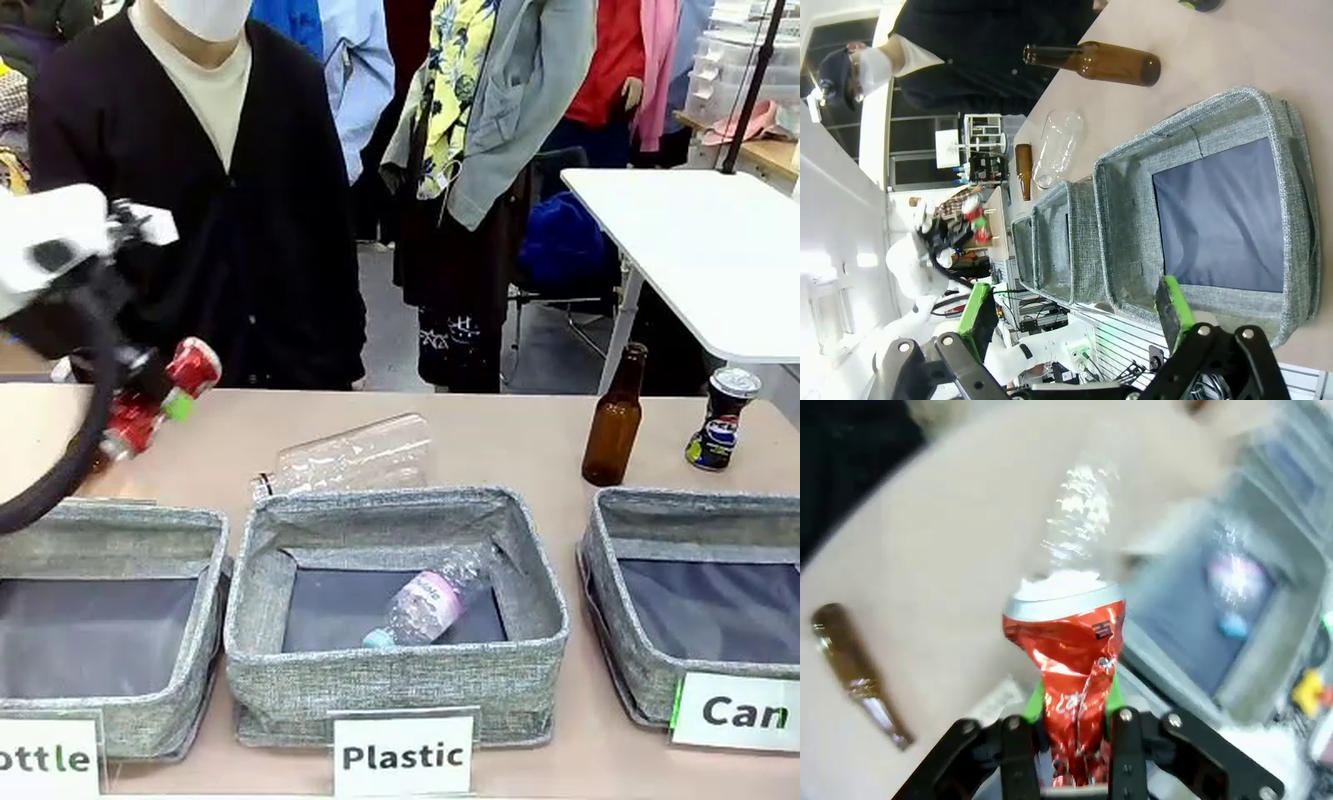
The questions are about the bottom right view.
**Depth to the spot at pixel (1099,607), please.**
4.7 inches

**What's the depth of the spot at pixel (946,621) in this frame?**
13.2 inches

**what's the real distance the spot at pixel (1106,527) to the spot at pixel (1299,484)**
18.6 inches

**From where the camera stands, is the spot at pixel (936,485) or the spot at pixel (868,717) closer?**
The spot at pixel (868,717)

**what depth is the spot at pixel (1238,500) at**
14.4 inches

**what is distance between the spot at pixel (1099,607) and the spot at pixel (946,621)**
10.5 inches

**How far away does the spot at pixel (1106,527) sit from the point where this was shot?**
15.2 inches

